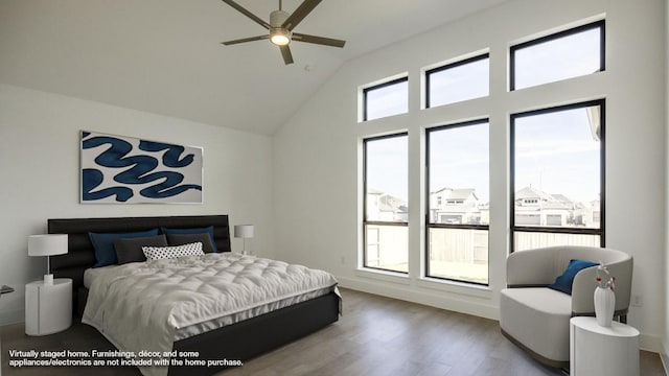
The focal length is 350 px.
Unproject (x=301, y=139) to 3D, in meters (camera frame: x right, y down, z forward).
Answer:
(-0.60, -0.89, 6.36)

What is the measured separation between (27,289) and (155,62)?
293cm

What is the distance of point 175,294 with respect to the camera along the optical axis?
2867 mm

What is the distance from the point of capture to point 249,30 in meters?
4.43

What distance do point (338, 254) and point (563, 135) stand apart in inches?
140

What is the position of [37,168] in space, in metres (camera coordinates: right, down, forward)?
(-3.56, -0.23, 4.16)

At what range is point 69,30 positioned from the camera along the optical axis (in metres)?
3.71

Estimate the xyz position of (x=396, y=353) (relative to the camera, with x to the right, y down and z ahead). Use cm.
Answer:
(56, 150, 316)

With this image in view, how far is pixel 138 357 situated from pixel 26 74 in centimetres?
352

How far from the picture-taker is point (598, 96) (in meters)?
3.53

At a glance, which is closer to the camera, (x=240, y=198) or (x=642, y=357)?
(x=642, y=357)

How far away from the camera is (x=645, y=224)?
3.24 metres

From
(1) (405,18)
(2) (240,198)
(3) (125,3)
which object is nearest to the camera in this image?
(3) (125,3)

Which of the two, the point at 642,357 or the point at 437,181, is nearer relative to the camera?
the point at 642,357

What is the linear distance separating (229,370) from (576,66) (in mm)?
4569

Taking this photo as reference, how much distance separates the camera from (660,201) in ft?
10.4

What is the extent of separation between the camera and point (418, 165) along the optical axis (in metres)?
4.88

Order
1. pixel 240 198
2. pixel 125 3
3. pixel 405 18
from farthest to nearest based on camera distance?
pixel 240 198, pixel 405 18, pixel 125 3

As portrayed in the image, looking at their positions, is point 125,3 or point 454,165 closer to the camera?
point 125,3

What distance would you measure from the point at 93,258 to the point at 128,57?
2.53 metres

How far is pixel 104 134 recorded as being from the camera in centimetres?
470

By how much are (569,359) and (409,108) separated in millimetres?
3441

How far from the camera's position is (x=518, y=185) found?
4145 mm
